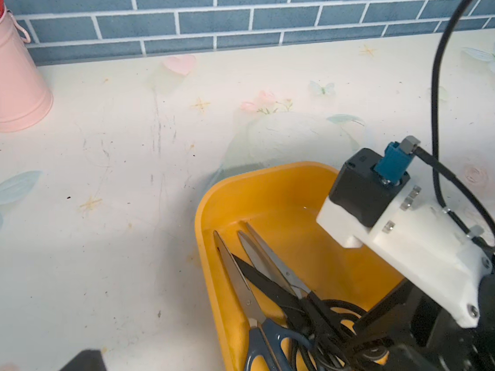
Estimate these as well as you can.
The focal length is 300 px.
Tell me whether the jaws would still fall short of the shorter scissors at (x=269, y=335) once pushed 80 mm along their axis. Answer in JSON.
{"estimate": true}

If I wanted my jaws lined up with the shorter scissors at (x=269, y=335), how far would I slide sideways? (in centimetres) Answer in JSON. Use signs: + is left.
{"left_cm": -2.2}

